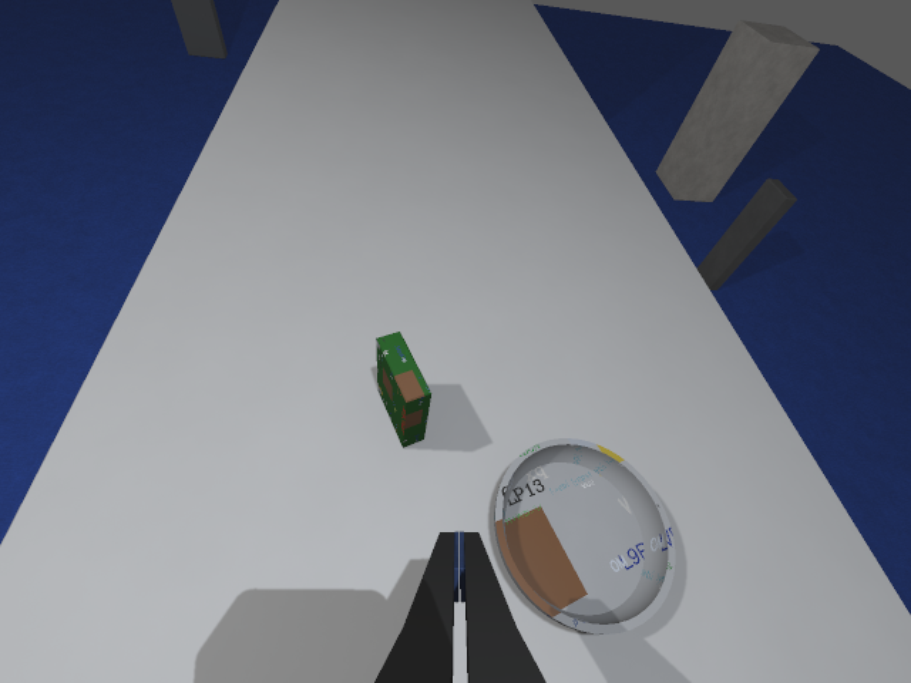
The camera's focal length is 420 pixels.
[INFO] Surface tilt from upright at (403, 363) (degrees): 90°
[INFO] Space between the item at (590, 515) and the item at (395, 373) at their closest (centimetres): 5.8 cm
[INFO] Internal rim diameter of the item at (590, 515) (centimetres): 9.8 cm
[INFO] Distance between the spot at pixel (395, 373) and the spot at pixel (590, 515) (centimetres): 15.3 cm
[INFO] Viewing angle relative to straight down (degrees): 38°
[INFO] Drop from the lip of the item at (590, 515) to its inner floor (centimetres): 1.8 cm
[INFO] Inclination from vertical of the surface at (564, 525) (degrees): 90°
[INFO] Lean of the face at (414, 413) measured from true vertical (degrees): 0°
